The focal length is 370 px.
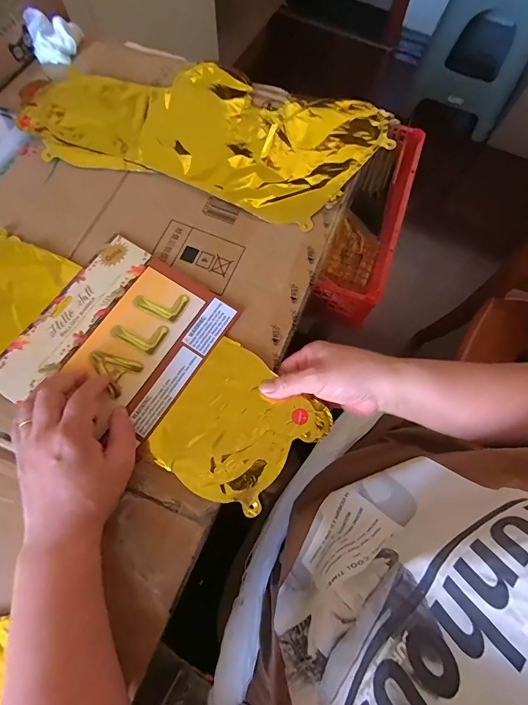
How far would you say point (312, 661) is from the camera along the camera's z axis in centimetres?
24.2

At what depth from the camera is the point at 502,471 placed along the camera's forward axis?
278mm

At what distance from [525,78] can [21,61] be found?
1.84 m

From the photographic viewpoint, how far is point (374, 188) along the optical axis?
75.7 cm

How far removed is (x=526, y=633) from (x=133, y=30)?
1652 mm

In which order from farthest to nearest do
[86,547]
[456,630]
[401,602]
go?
[86,547], [401,602], [456,630]

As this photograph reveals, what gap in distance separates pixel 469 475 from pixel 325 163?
1.205ft

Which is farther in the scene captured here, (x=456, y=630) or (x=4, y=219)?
(x=4, y=219)

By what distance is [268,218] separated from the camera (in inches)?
16.32

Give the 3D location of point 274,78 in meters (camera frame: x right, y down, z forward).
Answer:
(0.050, -1.315, 1.763)

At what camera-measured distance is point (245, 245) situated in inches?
15.97

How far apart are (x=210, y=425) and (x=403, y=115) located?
2169 mm

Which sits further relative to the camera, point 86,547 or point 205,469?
point 205,469

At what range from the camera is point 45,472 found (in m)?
0.27

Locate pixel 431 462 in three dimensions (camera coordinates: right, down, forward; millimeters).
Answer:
(151, 99, 332)

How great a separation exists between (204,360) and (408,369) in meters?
0.19

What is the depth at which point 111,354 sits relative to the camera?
0.36 metres

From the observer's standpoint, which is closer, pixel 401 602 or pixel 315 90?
pixel 401 602

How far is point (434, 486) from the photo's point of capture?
316 millimetres

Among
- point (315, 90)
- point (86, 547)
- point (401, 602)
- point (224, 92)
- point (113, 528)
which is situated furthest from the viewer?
point (315, 90)

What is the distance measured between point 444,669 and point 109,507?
23.3 cm

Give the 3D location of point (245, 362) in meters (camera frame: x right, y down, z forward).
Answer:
(-0.018, 0.010, 0.358)

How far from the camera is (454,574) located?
0.669 feet
